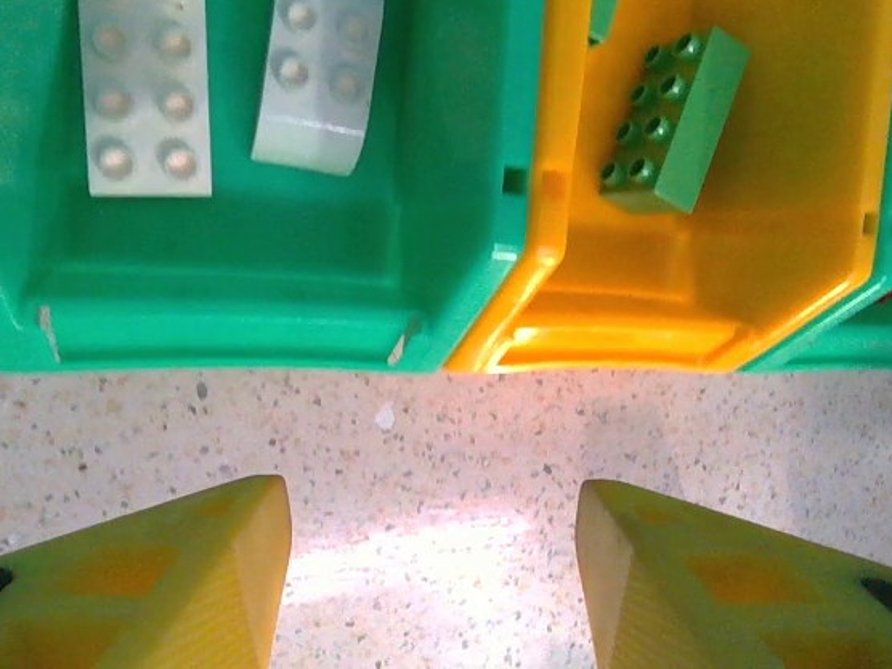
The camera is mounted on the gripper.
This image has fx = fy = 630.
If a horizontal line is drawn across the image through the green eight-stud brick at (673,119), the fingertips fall below it.
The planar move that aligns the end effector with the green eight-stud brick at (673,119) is 8 centimeters right and 3 centimeters up.
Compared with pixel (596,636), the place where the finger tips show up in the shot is higher.
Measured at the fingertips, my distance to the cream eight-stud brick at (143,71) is 14 centimeters.
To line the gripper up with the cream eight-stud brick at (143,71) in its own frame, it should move 8 centimeters left and 5 centimeters up.
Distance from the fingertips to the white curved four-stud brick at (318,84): 13 centimeters.
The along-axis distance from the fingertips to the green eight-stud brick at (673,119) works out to 15 centimeters.
